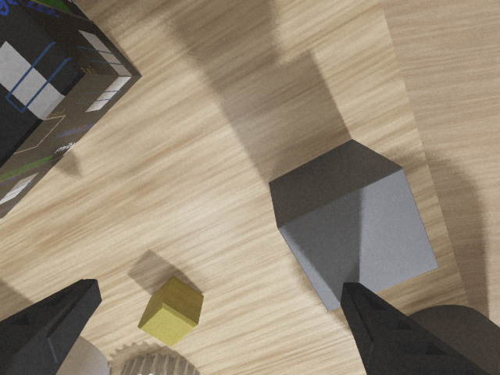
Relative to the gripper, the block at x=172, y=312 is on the left.
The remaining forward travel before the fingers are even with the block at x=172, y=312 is 20 mm.
